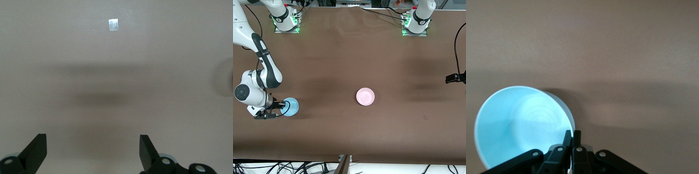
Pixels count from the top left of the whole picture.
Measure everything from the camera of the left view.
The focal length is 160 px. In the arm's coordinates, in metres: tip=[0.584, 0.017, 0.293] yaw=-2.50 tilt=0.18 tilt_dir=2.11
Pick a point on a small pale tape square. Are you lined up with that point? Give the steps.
Small pale tape square: pixel (112, 25)
Going straight down, the gripper lands at: (101, 72)
Gap right in the picture ~ 0.032 m
Gap up in the picture ~ 0.130 m
Picture right, in the arm's axes = (cos(yaw), sin(yaw)) = (cos(-2.50), sin(-2.50)) = (-0.801, -0.598)
Picture up, in the arm's axes = (-sin(yaw), cos(yaw)) = (0.598, -0.801)
Move = gap right * picture right + gap up * picture up = 0.032 * (-0.801, -0.598) + 0.130 * (0.598, -0.801) = (0.052, -0.123) m
New position = tip + move = (0.584, 0.017) + (0.052, -0.123) = (0.636, -0.106) m
Length of the move = sqrt(0.052**2 + (-0.123)**2) = 0.134 m
Lined up (within 0.02 m)? 0.134 >= 0.02, so no
